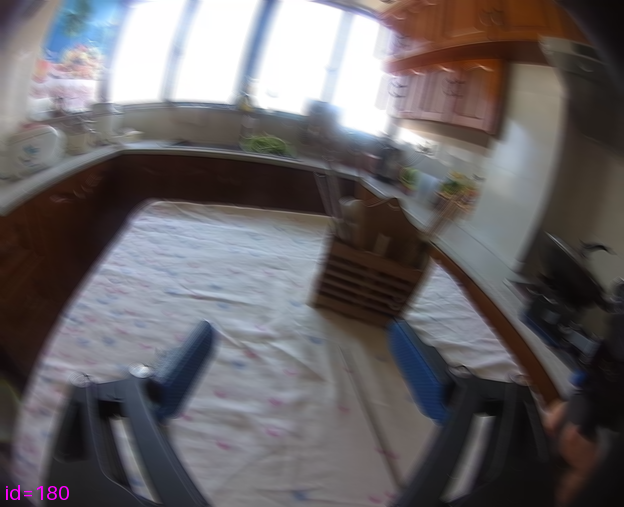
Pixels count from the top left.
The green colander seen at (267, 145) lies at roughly 1.400 meters from the camera.
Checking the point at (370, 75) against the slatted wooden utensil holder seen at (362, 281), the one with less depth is the slatted wooden utensil holder seen at (362, 281).
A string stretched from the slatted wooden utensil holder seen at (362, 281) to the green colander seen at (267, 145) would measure 1.332 meters.
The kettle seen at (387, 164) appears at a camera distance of 1.345 meters.
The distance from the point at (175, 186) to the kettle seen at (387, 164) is 1.260 meters.
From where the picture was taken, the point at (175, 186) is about 1.172 meters away.
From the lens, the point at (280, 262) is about 0.451 meters away.
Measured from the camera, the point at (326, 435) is 0.194 meters away.
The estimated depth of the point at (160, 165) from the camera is 1.090 meters.
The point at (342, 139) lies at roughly 1.549 meters from the camera.
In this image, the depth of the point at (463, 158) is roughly 1.112 meters.
